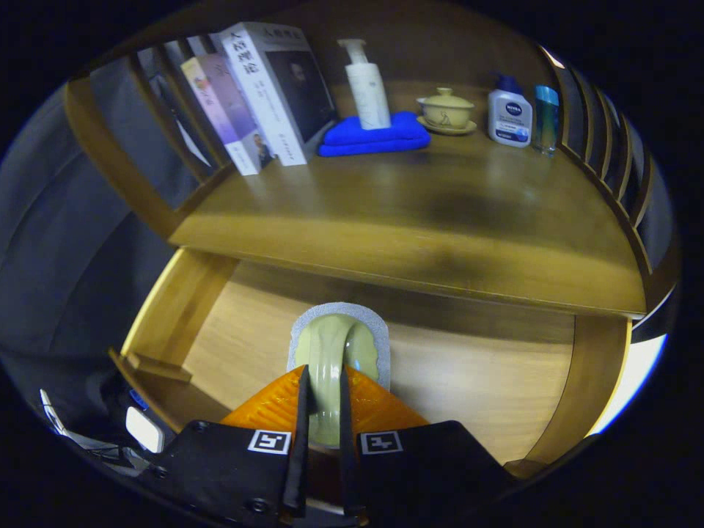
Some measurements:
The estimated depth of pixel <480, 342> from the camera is 21.8 cm.
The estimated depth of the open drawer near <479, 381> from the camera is 19.2 cm.
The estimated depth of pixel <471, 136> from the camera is 26.8 cm.
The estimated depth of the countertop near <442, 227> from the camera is 17.1 cm.
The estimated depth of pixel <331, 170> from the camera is 24.9 cm.
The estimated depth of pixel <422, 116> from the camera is 28.3 cm.
